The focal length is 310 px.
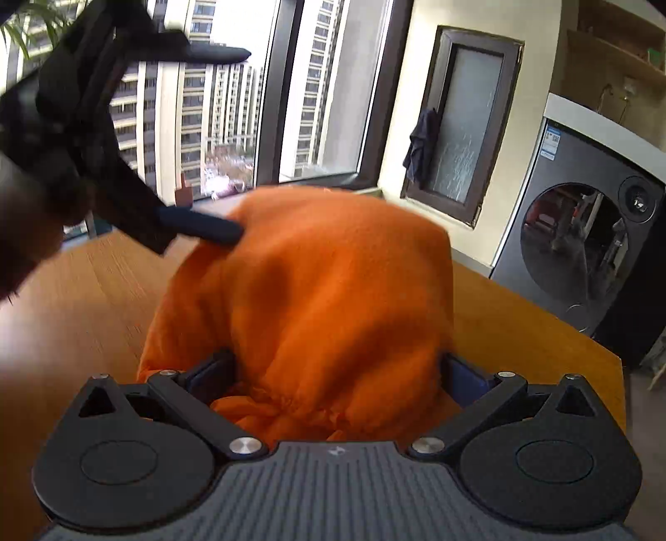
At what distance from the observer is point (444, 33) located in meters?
1.14

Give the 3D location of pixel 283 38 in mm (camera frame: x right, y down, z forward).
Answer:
(-196, -902, 869)

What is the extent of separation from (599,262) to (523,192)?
481 mm

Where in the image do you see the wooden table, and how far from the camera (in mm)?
(520,333), 312 mm

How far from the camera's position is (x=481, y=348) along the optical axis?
11.27 inches

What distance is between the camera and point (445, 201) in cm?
154.9

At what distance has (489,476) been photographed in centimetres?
4.6

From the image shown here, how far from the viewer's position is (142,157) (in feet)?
2.70

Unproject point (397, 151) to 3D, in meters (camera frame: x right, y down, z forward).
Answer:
(0.342, -0.747, 1.622)

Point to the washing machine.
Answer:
(583, 233)

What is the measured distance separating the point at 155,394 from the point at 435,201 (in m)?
1.70

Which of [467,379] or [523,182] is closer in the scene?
[467,379]

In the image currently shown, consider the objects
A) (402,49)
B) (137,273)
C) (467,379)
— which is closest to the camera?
(467,379)

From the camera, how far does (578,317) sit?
3.780ft

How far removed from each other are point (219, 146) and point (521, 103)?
4.295 feet

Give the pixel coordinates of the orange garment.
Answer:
(316, 291)

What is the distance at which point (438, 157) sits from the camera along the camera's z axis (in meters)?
1.50

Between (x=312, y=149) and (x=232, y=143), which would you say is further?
(x=312, y=149)

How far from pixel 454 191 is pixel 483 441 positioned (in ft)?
5.41

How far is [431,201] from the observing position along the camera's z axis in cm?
160.8
